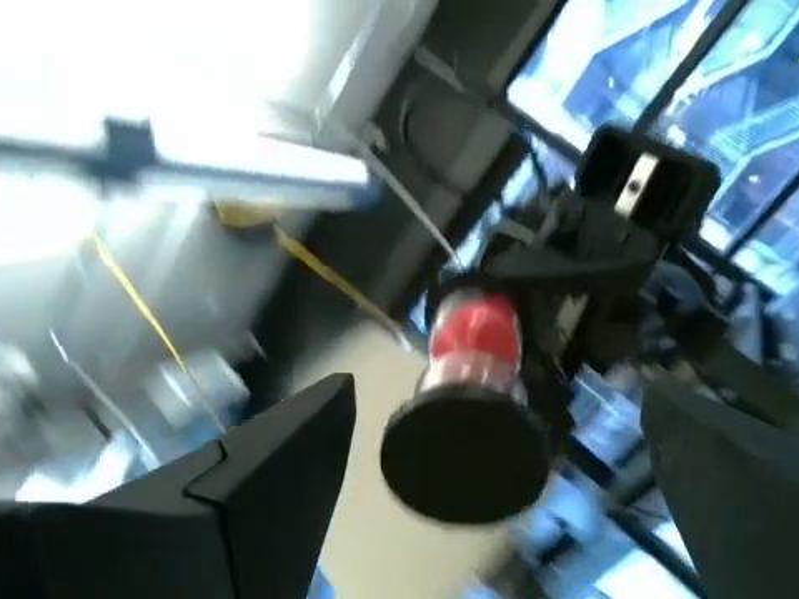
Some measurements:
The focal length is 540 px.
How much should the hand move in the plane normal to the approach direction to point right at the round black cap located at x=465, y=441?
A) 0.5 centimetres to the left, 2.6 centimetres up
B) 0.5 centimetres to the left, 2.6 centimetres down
B)
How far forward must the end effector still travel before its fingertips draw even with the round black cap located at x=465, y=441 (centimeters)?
2.3 centimetres
